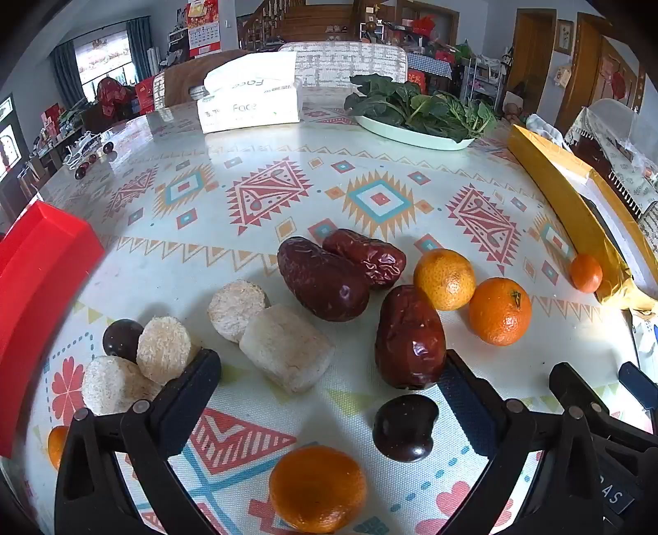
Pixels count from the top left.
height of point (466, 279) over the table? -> around 2.7 cm
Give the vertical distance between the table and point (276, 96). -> around 4.4 cm
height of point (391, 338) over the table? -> around 2.5 cm
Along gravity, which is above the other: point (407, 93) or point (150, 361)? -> point (407, 93)
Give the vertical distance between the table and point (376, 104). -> around 3.9 cm
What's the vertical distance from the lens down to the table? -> around 11.6 cm
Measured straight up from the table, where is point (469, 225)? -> around 0.0 cm
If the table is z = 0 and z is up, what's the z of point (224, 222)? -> around 0.0 cm
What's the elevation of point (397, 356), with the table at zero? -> around 2.5 cm
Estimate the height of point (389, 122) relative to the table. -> around 2.1 cm
